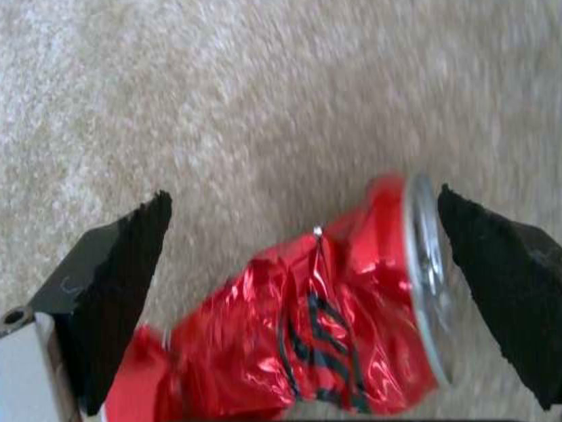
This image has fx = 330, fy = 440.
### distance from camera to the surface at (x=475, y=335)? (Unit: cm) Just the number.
12.2

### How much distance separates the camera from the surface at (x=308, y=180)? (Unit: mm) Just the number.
156

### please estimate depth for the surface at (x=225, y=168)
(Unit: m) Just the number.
0.169

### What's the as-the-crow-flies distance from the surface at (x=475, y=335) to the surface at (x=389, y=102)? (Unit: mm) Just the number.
79

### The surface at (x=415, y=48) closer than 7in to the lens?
Yes

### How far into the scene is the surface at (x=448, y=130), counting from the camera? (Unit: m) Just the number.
0.137

